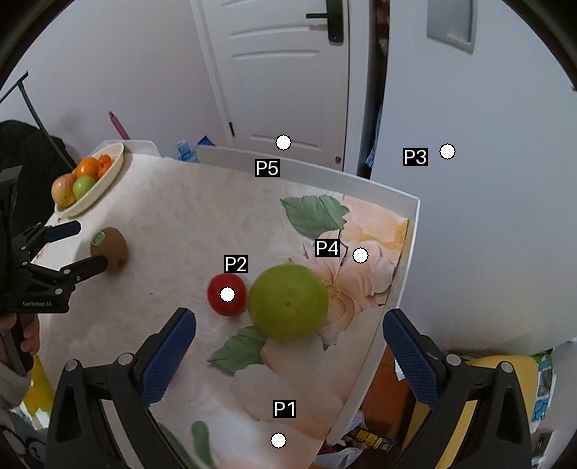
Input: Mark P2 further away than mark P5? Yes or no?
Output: No
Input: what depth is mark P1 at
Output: 4.1in
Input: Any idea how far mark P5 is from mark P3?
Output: 47.3in
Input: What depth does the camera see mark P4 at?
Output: 7.2in
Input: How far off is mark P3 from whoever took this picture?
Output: 7.3in
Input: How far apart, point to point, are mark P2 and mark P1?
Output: 4.5in
